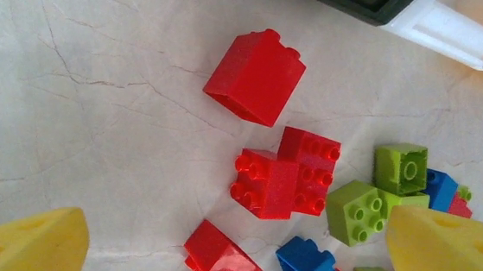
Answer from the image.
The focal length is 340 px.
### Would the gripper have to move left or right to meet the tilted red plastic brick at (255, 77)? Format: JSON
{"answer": "right"}

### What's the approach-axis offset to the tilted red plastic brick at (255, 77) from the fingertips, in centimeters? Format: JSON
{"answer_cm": 8.7}

